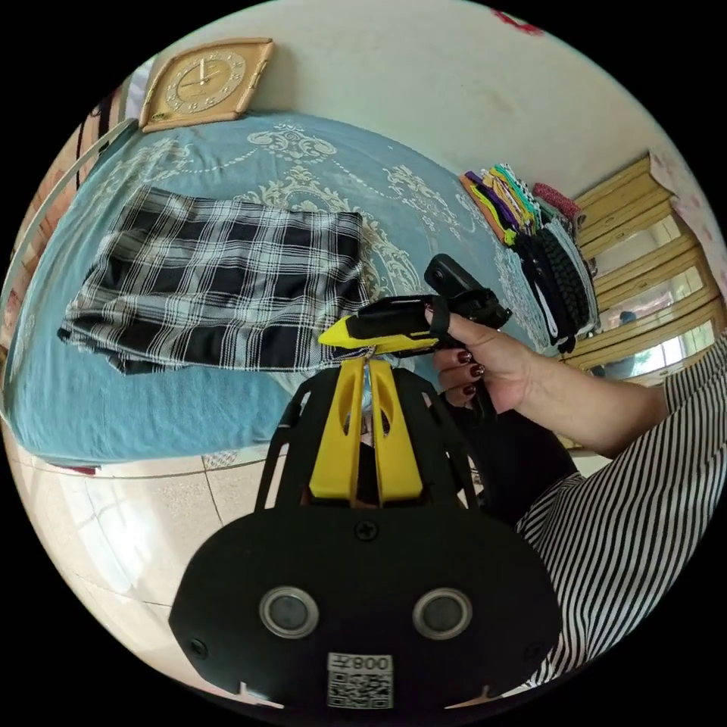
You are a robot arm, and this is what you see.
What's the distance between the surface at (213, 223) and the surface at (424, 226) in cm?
47.7
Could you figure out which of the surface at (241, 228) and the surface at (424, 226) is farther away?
surface at (424, 226)
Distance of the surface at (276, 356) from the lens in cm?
22.0
